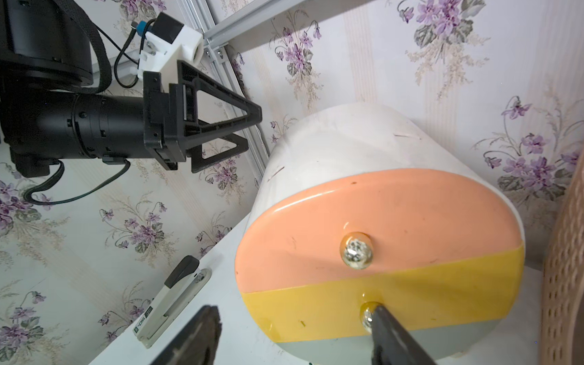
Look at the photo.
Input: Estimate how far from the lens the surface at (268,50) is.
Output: 48.7 centimetres
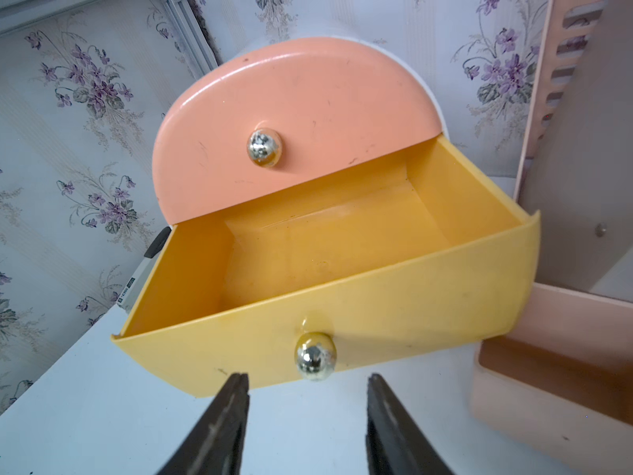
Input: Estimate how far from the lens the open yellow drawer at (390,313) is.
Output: 13.6 centimetres
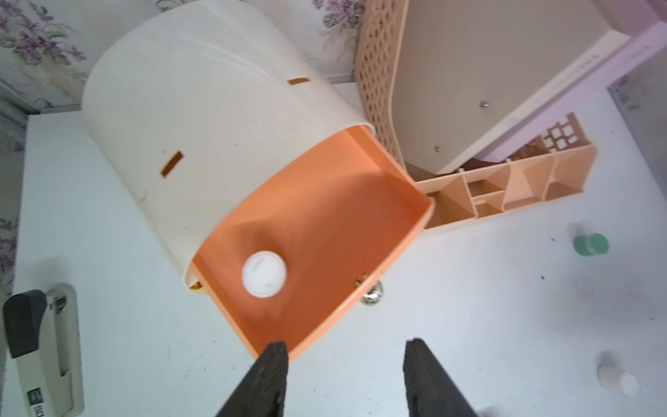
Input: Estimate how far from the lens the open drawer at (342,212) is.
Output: 26.4 centimetres
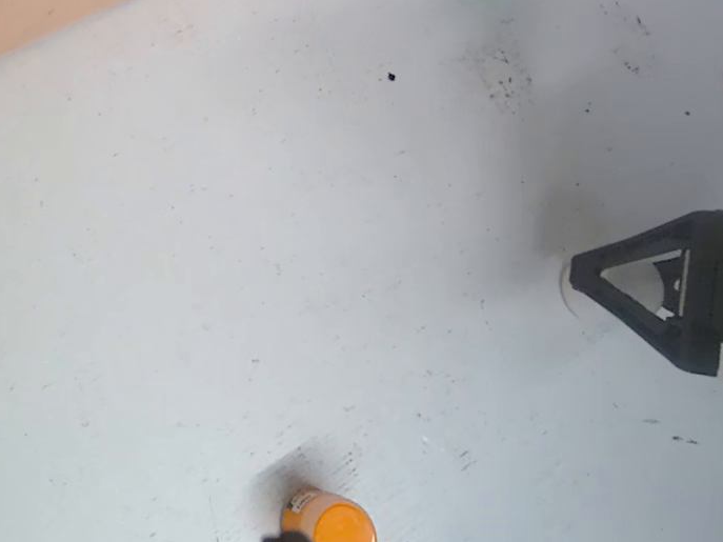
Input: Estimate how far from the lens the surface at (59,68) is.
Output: 35.4 centimetres
